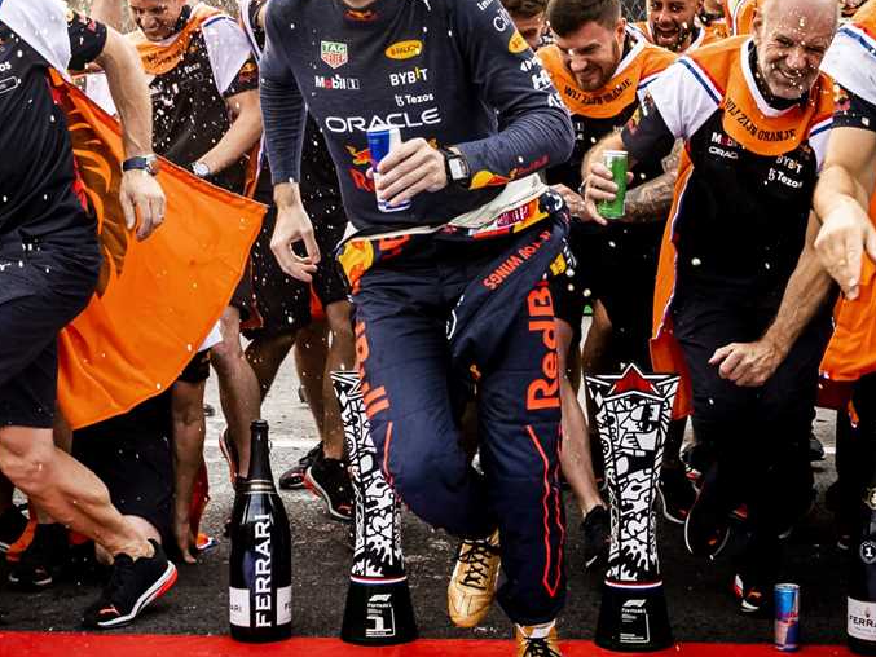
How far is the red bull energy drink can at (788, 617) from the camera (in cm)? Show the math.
Opposite edges: (787, 582), (786, 652)
Real size ≈ 18.5 cm
Apparent size = sqrt((787 - 786)^2 + (652 - 582)^2) = 70 px
Focal length ≈ 1850 px
Depth = focal length * real size / apparent size = 1850 * 18.5 / 70 = 488.9 cm
